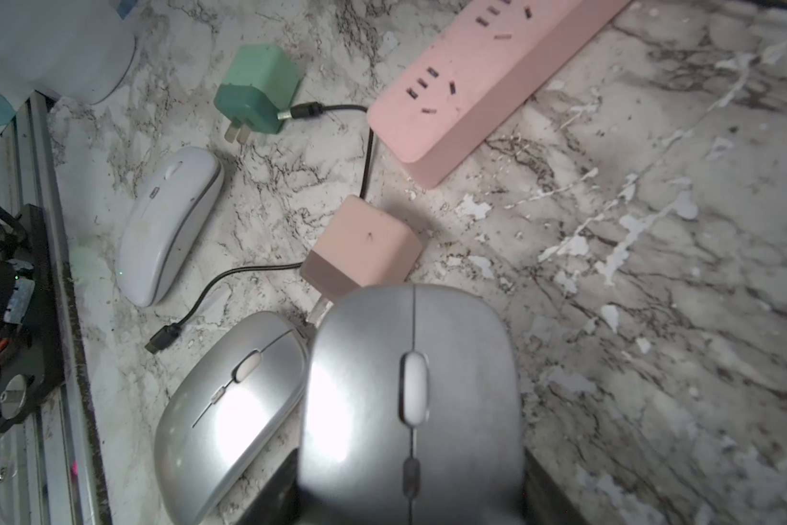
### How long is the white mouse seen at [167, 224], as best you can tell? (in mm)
About 109 millimeters.

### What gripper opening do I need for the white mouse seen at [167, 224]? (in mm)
It measures about 47 millimeters.

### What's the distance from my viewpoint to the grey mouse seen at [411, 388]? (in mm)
Its depth is about 75 millimeters.

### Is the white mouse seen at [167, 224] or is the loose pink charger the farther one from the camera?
The white mouse is farther.

